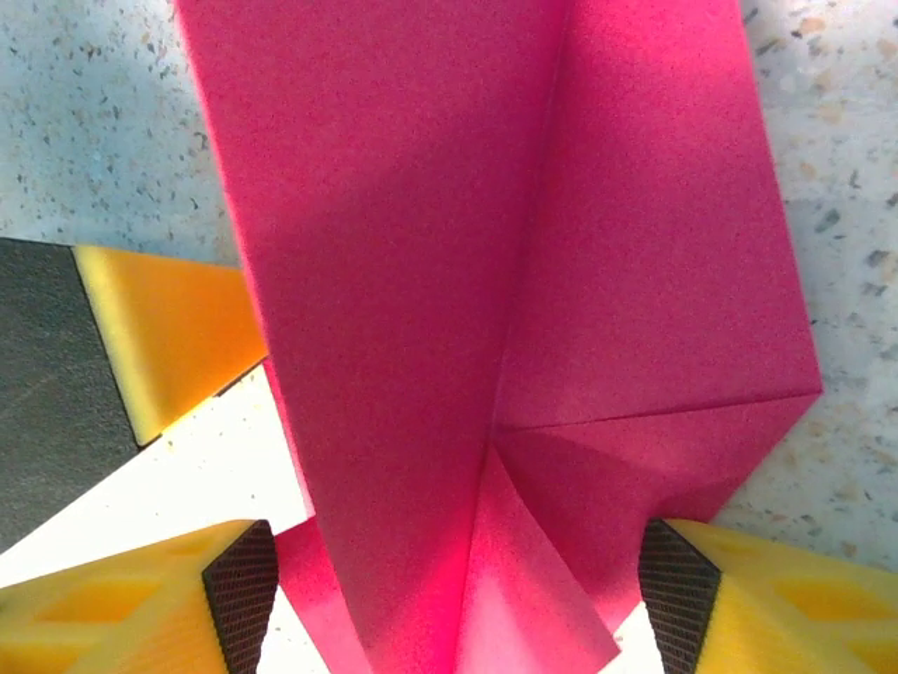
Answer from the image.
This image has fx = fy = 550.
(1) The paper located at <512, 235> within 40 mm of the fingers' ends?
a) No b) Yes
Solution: a) No
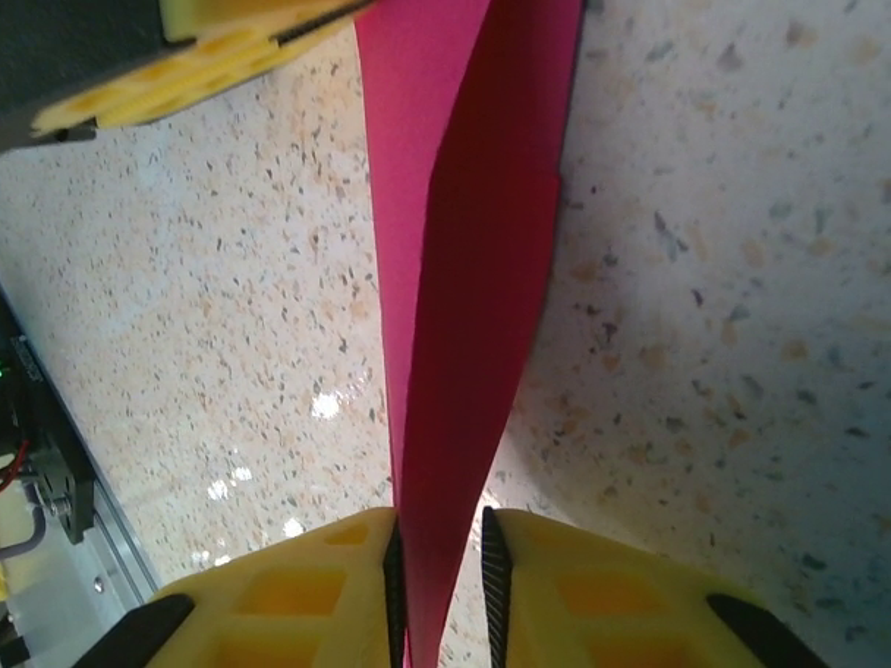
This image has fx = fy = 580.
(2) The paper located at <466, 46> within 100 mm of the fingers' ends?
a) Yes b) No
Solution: a) Yes
